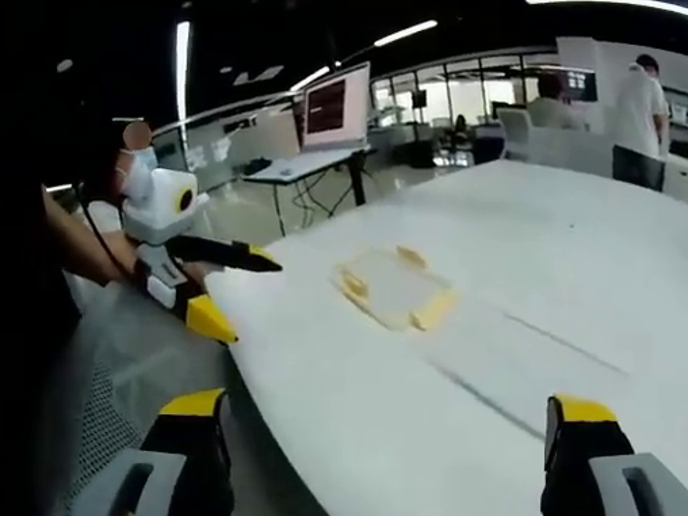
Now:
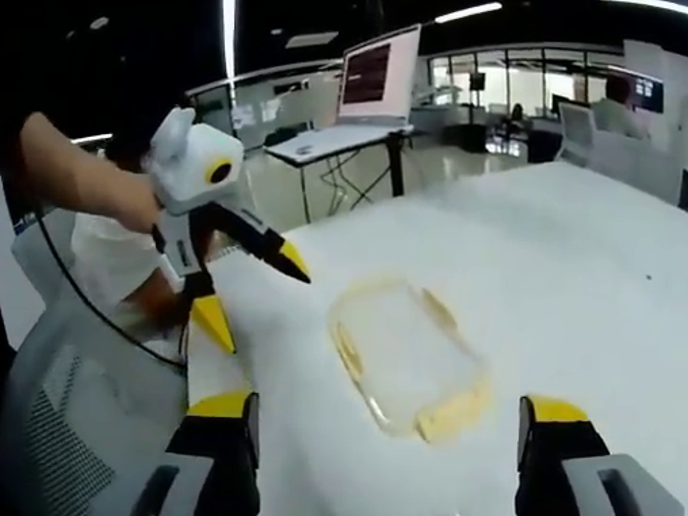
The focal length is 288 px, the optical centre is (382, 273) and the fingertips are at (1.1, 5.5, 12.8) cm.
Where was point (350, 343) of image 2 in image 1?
[356, 279]
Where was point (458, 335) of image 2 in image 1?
[429, 272]
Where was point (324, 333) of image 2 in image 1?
[327, 292]
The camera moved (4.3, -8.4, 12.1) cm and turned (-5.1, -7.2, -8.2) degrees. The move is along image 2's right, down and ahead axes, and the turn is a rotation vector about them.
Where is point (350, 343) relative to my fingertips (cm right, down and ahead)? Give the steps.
In image 1: (356, 279)
Lens distortion: small
Without the rotation = (356, 279) rotated by (5.1, 7.2, 8.2) degrees = (393, 252)
Disparity in y = 252 − 343 = -91 px
Pixels from centre = 252 − 273 = -21 px
Depth = (focal length × move down − pixels from centre × move ahead) ÷ disparity = (288 × (-8.4) − (-21) × 12.1) ÷ (-91) = (-2419.2 − (-254.1)) ÷ (-91) = -2165.1 ÷ (-91) = 23.8 cm
Right of the camera ≈ -2.7 cm
Down from the camera ≈ 6.0 cm
Offset = (right, down, depth) − fingertips = (-2.7, 6.0, 23.8) − (1.1, 5.5, 12.8) = (-3.8, 0.5, 11.0) cm
Is that point where the fingertips would close? no
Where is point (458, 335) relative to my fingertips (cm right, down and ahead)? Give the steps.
In image 1: (429, 272)
Lens distortion: small
Without the rotation = (429, 272) rotated by (5.1, 7.2, 8.2) degrees = (469, 256)
Disparity in y = 256 − 335 = -79 px
Pixels from centre = 256 − 273 = -17 px
Depth = (focal length × move down − pixels from centre × move ahead) ÷ disparity = (288 × (-8.4) − (-17) × 12.1) ÷ (-79) = (-2419.2 − (-205.7)) ÷ (-79) = -2213.5 ÷ (-79) = 28.0 cm
Right of the camera ≈ 7.7 cm
Down from the camera ≈ 6.3 cm
Offset = (right, down, depth) − fingertips = (7.7, 6.3, 28.0) − (1.1, 5.5, 12.8) = (6.6, 0.8, 15.2) cm
Is that point where the fingertips would close? no
